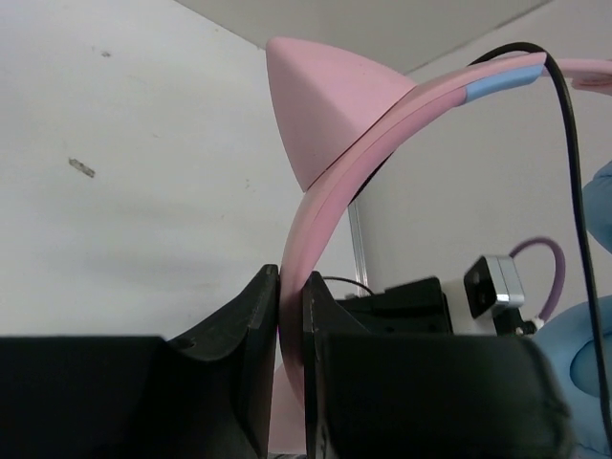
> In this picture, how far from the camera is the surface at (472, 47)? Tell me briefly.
781 mm from the camera.
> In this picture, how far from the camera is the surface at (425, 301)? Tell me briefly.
296 mm from the camera.
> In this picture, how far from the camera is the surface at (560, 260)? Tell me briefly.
657 mm from the camera.
